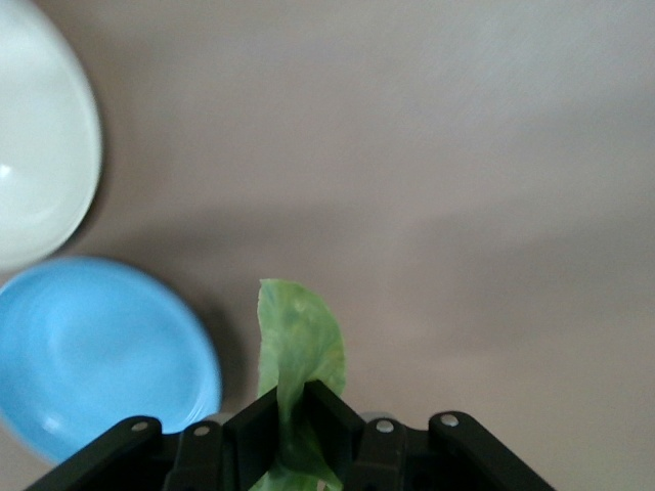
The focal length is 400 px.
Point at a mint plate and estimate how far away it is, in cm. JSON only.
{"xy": [36, 184], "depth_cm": 28.7}
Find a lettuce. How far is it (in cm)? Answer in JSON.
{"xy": [299, 343], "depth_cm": 14.1}
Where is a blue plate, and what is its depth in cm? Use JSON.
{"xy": [93, 358], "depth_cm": 33.1}
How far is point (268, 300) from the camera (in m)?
0.15
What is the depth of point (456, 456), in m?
0.10
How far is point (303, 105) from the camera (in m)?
0.26
